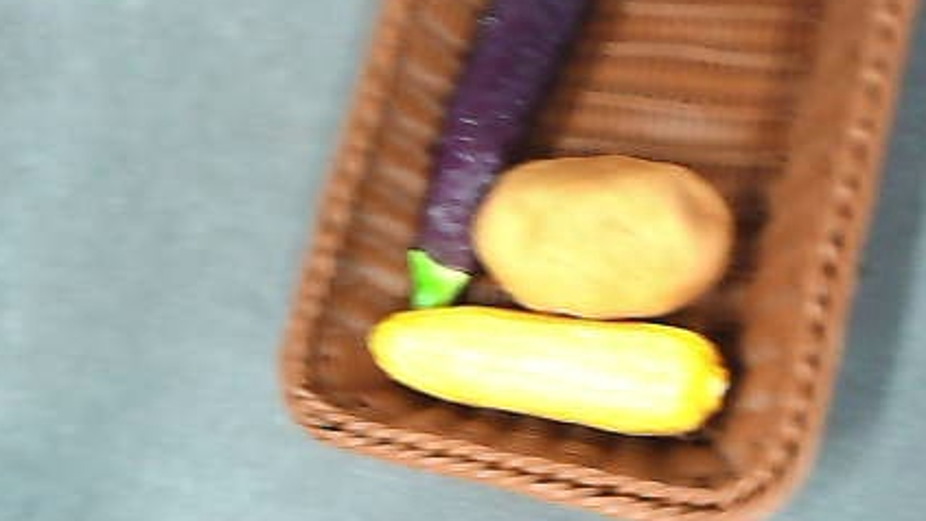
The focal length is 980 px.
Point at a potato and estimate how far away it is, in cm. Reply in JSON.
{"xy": [605, 237], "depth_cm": 33.4}
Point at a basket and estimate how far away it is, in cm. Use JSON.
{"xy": [824, 283], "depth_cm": 31.9}
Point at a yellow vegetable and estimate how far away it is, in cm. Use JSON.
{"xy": [550, 368], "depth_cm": 35.0}
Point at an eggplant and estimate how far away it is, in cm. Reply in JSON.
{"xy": [500, 62], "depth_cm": 38.4}
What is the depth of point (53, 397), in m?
0.48
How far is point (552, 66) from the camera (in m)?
0.39
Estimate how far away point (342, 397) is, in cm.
37.2
